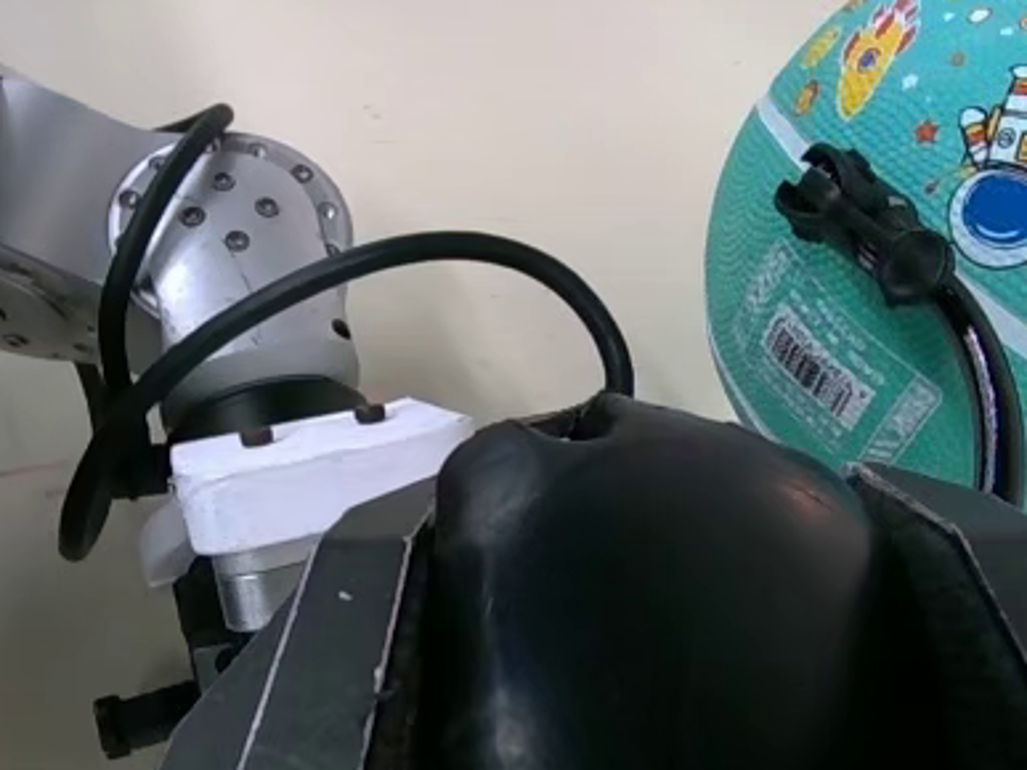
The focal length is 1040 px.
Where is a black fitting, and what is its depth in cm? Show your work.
Pixel: (839, 208)
Edges: (843, 253), (898, 195)
Size in pixels = sqrt((898 - 843)**2 + (253 - 195)**2) = 80 px
Physical size ~ 1.5 cm
Depth = focal length * physical size / size in pixels = 1040 * 1.5 / 80 = 19.5 cm
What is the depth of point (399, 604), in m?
0.07
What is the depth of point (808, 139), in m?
0.23
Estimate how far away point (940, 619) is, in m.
0.07
